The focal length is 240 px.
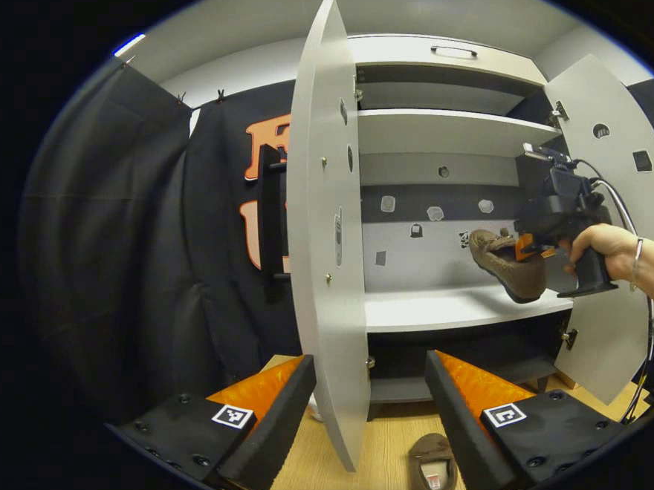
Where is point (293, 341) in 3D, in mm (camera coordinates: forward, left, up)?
(967, 164, -476)

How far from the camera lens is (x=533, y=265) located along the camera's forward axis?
0.895ft

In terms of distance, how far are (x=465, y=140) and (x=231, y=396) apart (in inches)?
26.11

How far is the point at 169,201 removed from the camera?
82.5 centimetres

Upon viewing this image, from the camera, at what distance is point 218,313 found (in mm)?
948

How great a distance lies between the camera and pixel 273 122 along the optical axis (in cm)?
96.0

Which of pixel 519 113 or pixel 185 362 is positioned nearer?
pixel 519 113

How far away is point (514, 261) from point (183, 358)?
1.135m

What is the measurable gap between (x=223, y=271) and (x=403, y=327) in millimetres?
871

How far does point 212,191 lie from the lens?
0.984 meters

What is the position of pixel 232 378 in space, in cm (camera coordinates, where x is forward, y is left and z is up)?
(93.1, 50.1, -72.1)

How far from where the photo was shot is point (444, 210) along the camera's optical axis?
1.878 ft

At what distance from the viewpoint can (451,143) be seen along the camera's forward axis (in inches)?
19.71

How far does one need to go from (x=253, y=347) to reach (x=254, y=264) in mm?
461

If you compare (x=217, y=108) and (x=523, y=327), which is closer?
(x=523, y=327)

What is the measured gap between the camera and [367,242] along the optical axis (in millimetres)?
624

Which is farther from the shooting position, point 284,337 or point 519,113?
point 284,337

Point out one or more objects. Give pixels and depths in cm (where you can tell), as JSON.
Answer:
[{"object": "top drawer", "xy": [445, 51]}, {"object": "higher shelf", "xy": [445, 131], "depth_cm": 43.6}]
